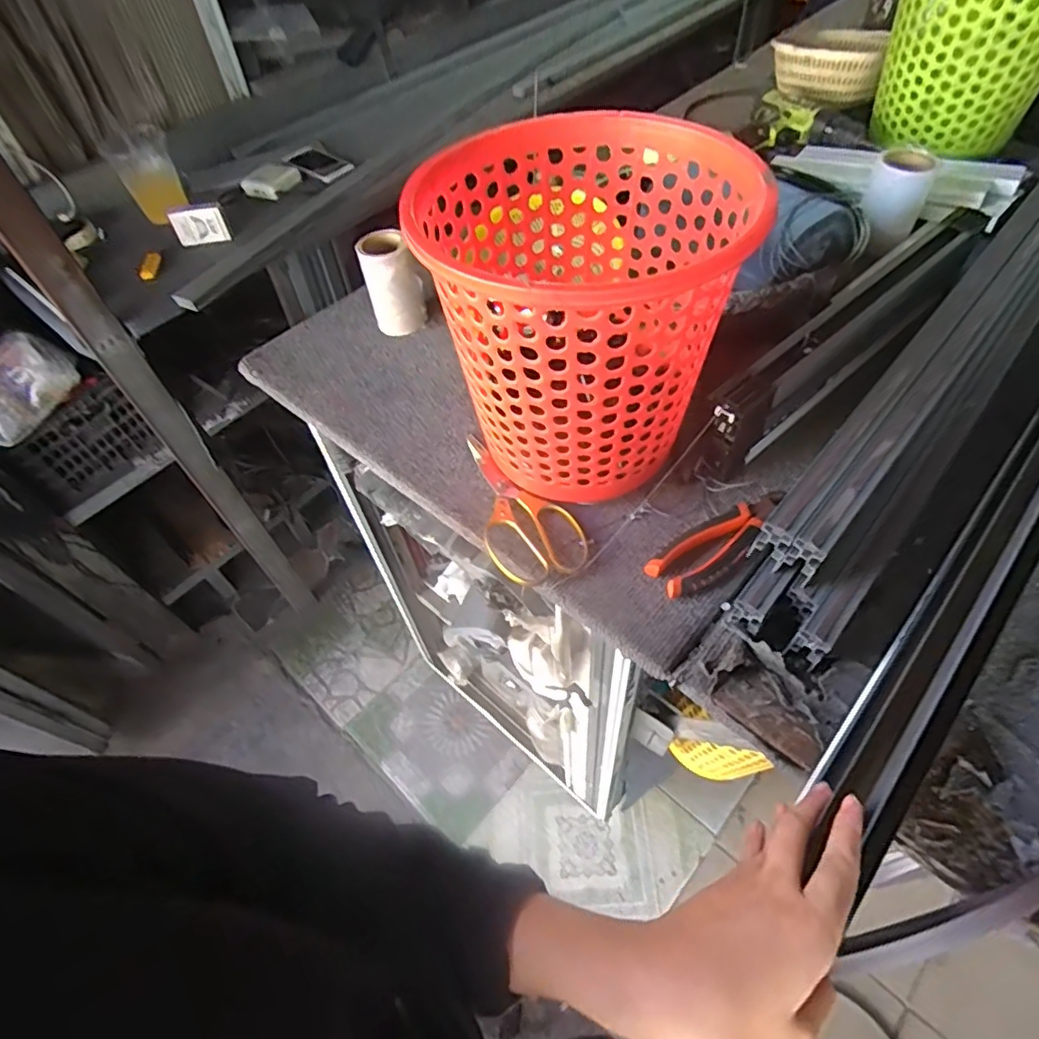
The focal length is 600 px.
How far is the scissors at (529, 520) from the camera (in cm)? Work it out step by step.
Opposite edges: (468, 448), (592, 548)
Actual size parallel to the image plane ≈ 14.9 cm
Apparent size = √((592 - 468)² + (548 - 448)²) = 159 px
Depth = focal length × actual size / apparent size = 600 × 14.9 / 159 = 56.2 cm
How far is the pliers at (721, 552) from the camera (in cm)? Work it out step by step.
Opposite edges: (653, 579), (783, 492)
Actual size parallel to the image plane ≈ 13.4 cm
Apparent size = √((783 - 653)² + (579 - 492)²) = 156 px
Depth = focal length × actual size / apparent size = 600 × 13.4 / 156 = 51.5 cm
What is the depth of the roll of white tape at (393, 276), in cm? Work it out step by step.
Opposite edges: (381, 229), (413, 334)
Actual size parallel to the image plane ≈ 13.0 cm
Apparent size = √((413 - 381)² + (334 - 229)²) = 110 px
Depth = focal length × actual size / apparent size = 600 × 13.0 / 110 = 70.9 cm
